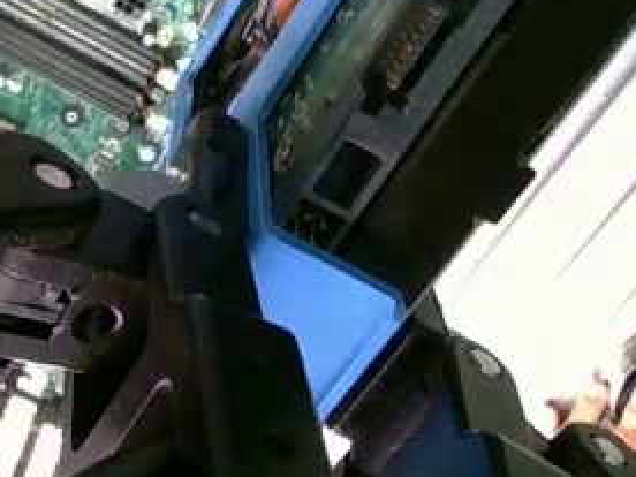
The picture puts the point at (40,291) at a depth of 10.8 cm.
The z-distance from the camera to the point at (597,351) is 51.3 cm.
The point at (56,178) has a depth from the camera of 11.0 cm.
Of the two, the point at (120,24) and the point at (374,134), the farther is the point at (120,24).
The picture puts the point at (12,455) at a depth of 45.9 cm.
